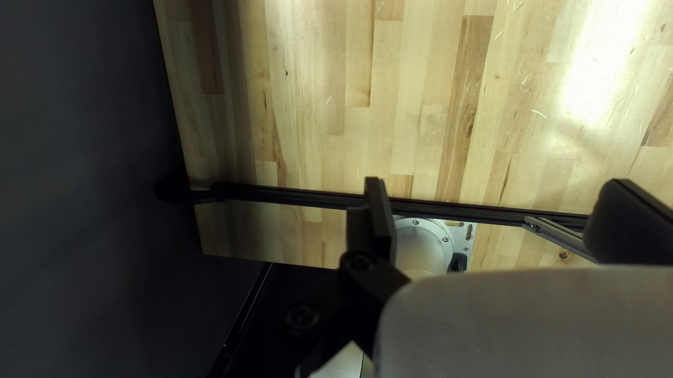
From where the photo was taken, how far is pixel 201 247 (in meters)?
0.74

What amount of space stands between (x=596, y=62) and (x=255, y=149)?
1.530 feet

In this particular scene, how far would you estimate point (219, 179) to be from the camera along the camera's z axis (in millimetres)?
615

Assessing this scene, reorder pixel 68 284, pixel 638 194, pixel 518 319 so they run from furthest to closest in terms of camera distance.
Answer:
pixel 68 284
pixel 638 194
pixel 518 319

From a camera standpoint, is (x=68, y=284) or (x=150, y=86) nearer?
(x=68, y=284)

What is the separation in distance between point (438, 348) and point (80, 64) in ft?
1.72

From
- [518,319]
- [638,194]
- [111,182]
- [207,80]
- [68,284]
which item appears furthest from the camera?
[207,80]

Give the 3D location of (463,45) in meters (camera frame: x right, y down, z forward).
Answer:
(0.157, -0.184, 0.461)

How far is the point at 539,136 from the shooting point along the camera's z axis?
49.9 centimetres

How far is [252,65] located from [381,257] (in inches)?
18.64

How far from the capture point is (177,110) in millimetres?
568

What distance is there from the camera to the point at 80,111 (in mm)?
445

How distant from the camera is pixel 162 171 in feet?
1.98

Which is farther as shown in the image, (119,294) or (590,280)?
(119,294)

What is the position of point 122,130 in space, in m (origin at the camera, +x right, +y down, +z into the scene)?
(-0.294, -0.087, 0.511)

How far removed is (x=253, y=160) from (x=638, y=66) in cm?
52.0

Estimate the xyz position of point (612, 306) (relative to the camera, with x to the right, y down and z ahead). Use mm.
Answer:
(52, 21, 70)

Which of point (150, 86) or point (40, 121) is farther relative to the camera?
point (150, 86)

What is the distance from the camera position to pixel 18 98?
0.37 metres

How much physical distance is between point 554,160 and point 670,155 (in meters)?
0.14

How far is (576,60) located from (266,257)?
550mm

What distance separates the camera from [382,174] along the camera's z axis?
56.2 centimetres

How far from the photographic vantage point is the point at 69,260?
1.463 feet
